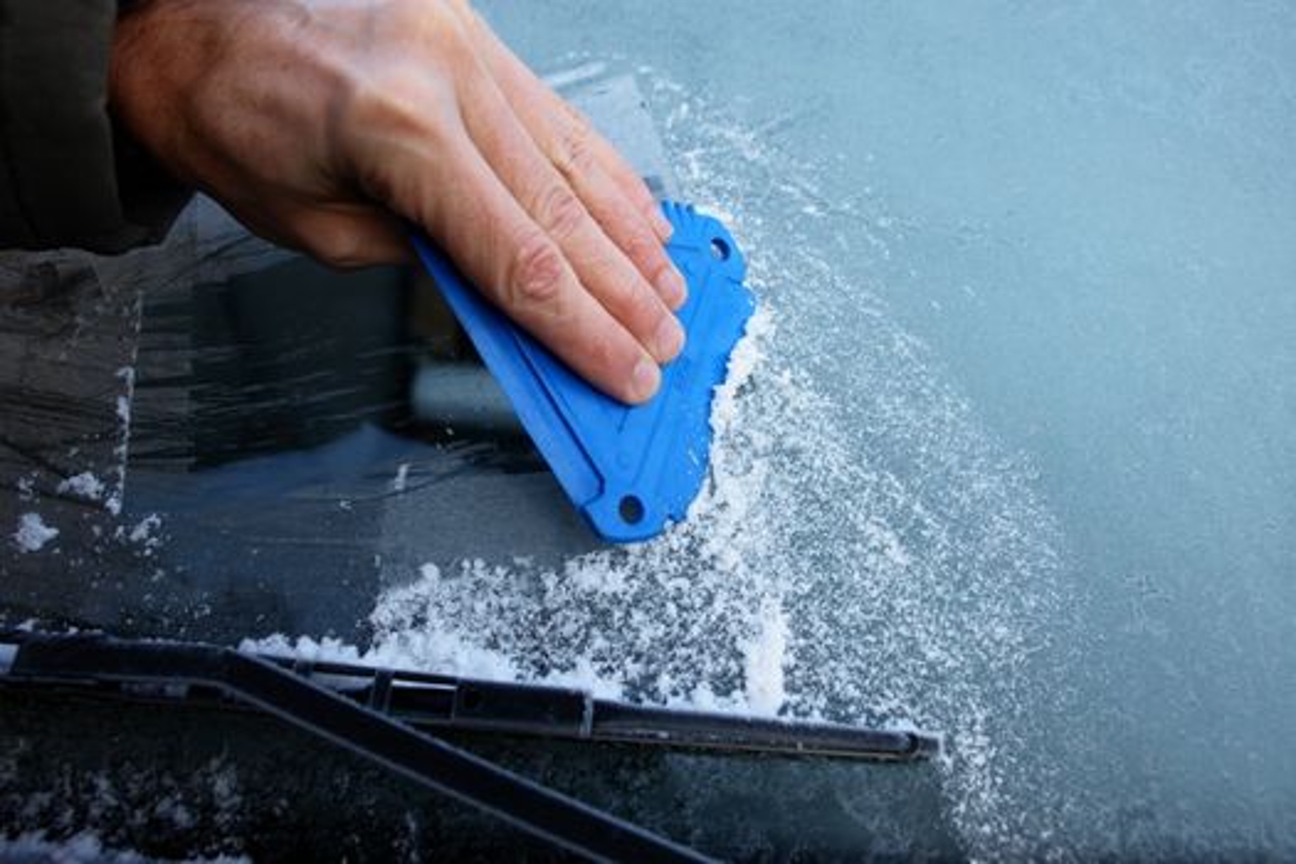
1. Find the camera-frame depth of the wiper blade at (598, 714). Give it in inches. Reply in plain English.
The scene depth at the wiper blade at (598, 714) is 15.9 inches.
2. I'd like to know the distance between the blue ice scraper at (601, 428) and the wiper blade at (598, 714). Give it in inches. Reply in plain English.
The wiper blade at (598, 714) lies at a distance from the blue ice scraper at (601, 428) of about 3.3 inches.
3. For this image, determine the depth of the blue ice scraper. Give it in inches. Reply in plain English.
Judging by eye, the blue ice scraper is 17.1 inches from the camera.
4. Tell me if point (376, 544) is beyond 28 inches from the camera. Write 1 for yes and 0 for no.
0
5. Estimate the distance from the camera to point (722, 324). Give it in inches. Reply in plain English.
The distance between the lens and point (722, 324) is 18.9 inches.
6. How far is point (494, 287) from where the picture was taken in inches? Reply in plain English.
The estimated depth of point (494, 287) from the camera is 16.8 inches.
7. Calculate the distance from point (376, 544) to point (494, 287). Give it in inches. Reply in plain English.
In the real scene, point (376, 544) and point (494, 287) are separated by 3.3 inches, point to point.
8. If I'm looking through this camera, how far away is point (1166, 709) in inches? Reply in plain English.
From the viewpoint of this photo, point (1166, 709) is 17.0 inches away.
